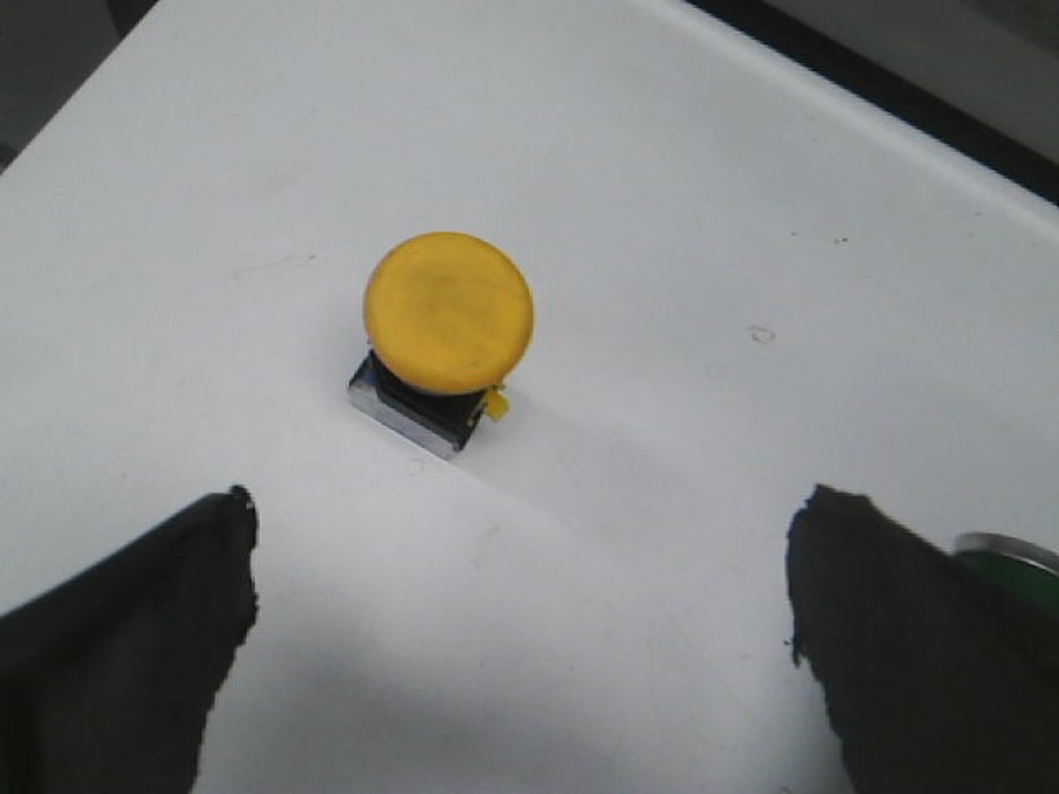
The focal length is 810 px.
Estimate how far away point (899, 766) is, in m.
0.083
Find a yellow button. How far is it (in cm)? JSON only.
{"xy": [447, 298], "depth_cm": 17.9}
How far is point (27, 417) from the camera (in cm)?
22.1
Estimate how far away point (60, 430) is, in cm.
22.1
